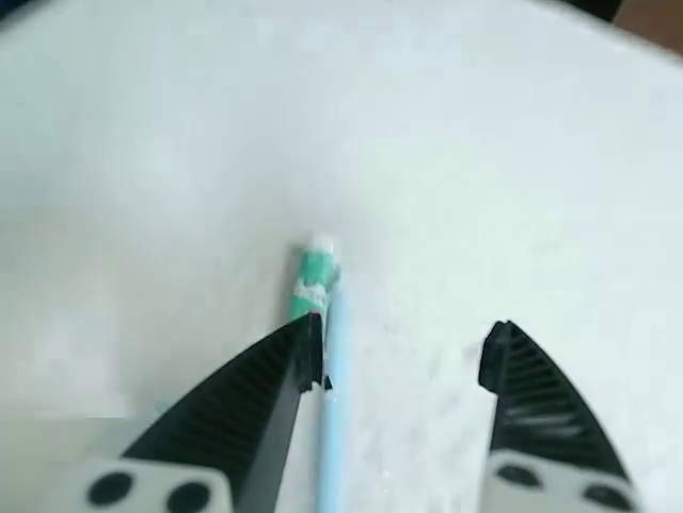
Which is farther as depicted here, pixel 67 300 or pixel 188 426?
pixel 67 300

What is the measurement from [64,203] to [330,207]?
7.64 inches

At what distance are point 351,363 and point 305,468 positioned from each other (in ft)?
0.200

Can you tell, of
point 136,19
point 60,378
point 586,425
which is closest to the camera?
point 586,425

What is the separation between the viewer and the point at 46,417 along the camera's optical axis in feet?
0.948

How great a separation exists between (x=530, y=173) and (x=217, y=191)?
21.4 cm

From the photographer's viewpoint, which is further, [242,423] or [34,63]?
[34,63]

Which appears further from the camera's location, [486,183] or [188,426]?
[486,183]

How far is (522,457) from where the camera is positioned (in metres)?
0.080

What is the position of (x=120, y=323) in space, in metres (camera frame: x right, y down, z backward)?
(-0.138, 0.046, -0.308)

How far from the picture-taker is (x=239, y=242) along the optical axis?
32.2 cm

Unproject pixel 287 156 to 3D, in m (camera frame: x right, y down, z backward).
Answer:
(-0.035, -0.067, -0.346)

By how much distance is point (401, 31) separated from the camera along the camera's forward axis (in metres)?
0.380

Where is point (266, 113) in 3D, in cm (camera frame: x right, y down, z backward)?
(-5.3, -10.3, -36.2)

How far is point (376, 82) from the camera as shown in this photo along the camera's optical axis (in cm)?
36.3

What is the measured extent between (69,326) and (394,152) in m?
0.244

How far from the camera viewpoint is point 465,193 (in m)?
0.319

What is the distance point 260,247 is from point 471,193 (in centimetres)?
14.3

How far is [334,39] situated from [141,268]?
0.230 meters

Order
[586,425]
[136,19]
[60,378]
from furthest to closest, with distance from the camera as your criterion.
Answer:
[136,19]
[60,378]
[586,425]

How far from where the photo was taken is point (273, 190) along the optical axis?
0.335 m

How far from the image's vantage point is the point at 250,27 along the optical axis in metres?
0.400

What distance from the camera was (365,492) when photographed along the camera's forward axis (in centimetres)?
25.5
